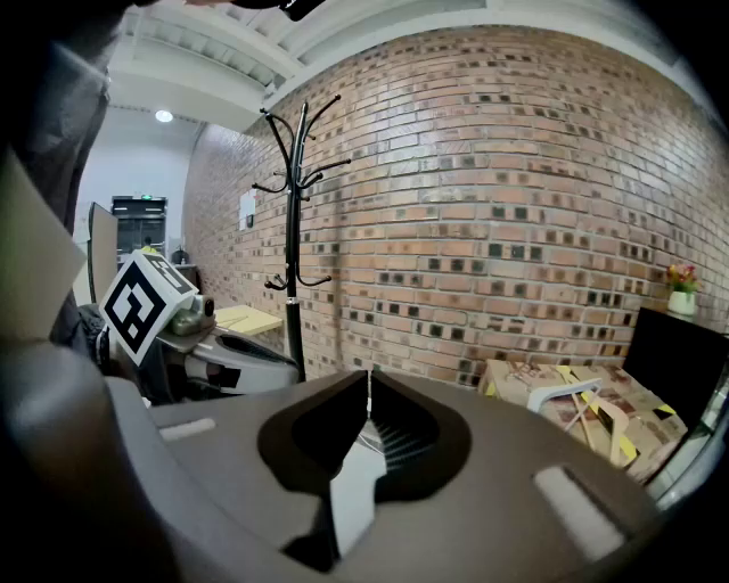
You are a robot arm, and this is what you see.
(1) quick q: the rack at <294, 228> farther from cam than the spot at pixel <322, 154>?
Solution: No
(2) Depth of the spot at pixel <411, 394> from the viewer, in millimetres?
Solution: 82 mm or so.
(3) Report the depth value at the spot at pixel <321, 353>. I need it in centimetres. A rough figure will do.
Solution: Around 91 cm.
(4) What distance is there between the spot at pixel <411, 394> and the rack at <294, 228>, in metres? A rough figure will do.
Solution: Just about 0.57 m.
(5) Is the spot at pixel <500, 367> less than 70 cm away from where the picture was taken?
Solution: Yes
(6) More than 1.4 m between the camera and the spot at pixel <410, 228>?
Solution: No
